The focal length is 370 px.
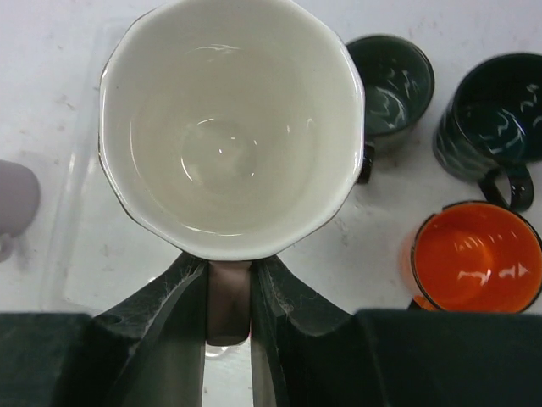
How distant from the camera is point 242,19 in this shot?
0.367ft

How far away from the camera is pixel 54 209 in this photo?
44.5 cm

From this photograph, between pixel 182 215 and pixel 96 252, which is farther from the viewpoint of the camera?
pixel 96 252

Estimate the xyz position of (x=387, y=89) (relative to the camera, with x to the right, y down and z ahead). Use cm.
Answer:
(11.7, -11.6, 38.5)

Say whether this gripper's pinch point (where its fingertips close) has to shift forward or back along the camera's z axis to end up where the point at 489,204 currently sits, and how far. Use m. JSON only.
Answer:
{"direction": "forward", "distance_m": 0.135}

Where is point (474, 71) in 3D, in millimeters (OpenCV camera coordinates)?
(159, -104, 303)

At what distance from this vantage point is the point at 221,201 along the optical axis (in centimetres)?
12.9

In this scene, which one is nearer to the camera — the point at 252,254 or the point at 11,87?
the point at 252,254

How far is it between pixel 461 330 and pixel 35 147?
0.553m

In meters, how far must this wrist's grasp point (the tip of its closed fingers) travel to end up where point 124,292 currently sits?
0.315

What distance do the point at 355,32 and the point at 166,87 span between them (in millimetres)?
359

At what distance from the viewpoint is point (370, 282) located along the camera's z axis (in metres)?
0.370

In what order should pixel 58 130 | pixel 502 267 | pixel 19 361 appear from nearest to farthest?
pixel 19 361 < pixel 502 267 < pixel 58 130

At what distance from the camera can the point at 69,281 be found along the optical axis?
1.395 feet

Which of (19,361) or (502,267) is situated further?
(502,267)

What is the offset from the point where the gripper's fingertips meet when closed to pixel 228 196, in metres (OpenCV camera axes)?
(0.002, -0.021, -0.018)

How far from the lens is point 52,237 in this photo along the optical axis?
0.439 meters

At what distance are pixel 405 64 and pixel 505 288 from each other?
202 mm

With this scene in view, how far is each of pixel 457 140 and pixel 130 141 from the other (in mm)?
279

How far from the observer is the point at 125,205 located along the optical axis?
10.2 cm

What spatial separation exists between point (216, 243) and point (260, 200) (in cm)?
2.6

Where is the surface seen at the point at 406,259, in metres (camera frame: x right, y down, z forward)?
(0.130, 0.054, 0.368)

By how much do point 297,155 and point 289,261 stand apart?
270 mm

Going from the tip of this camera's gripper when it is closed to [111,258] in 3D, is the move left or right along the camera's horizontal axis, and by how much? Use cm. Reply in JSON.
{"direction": "left", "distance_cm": 17.2}

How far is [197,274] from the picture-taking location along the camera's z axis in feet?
0.332

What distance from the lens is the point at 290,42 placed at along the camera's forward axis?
0.379 feet

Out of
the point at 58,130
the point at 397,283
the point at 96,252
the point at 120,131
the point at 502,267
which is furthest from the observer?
the point at 58,130
